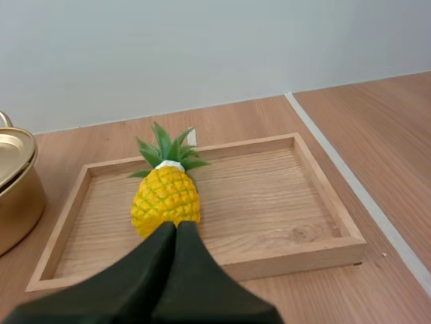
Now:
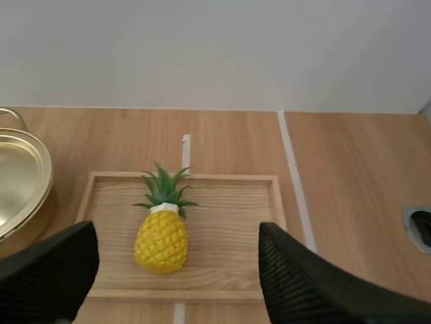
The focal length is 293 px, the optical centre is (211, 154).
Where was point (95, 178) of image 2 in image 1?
[89, 170]
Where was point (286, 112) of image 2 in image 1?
[294, 93]
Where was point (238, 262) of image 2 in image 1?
[272, 224]
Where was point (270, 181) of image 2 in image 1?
[292, 140]
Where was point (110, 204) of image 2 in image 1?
[106, 194]
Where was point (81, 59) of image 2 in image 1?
[74, 66]
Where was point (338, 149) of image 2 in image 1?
[362, 109]
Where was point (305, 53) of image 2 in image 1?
[296, 18]
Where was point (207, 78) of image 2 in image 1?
[202, 67]
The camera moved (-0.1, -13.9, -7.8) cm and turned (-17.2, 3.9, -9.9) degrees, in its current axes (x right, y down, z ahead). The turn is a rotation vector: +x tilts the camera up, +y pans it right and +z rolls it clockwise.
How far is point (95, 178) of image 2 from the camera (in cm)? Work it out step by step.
Match in image 1: (89, 170)
Lens distortion: small
Without the rotation = (89, 170) rotated by (17.2, -3.9, 9.9) degrees = (66, 55)
Shift in y = 55 - 178 = -123 px
Pixels from centre = 55 - 154 = -99 px
Depth = (focal length × move down - pixels from centre × move ahead) / shift = (293 × (-13.9) - (-99) × (-7.8)) / (-123) = (-4072.7 - 772.2) / (-123) = -4844.9 / (-123) = 39.4 cm
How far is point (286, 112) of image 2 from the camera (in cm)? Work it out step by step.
Match in image 1: (294, 93)
Lens distortion: small
Without the rotation = (294, 93) rotated by (17.2, -3.9, 9.9) degrees = (299, 10)
Shift in y = 10 - 112 = -102 px
Pixels from centre = 10 - 154 = -144 px
Depth = (focal length × move down - pixels from centre × move ahead) / shift = (293 × (-13.9) - (-144) × (-7.8)) / (-102) = (-4072.7 - 1123.2) / (-102) = -5195.9 / (-102) = 50.9 cm
